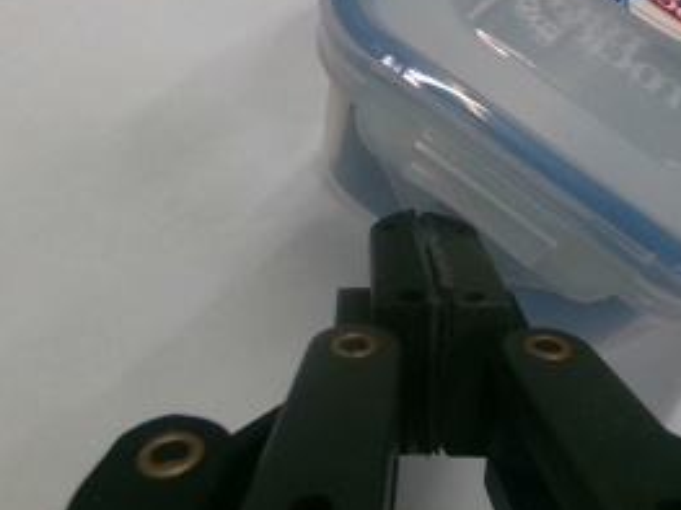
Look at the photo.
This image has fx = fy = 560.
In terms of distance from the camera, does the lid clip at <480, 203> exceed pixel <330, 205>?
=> no
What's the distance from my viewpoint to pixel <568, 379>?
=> roughly 6.7 cm
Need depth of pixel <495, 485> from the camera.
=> roughly 7.8 cm
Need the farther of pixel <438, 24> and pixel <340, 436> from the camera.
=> pixel <438, 24>
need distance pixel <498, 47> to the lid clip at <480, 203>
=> roughly 3.0 cm
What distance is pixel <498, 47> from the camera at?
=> roughly 10.0 cm
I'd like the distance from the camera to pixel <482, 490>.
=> roughly 10.8 cm
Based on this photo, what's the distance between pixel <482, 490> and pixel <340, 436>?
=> roughly 6.1 cm
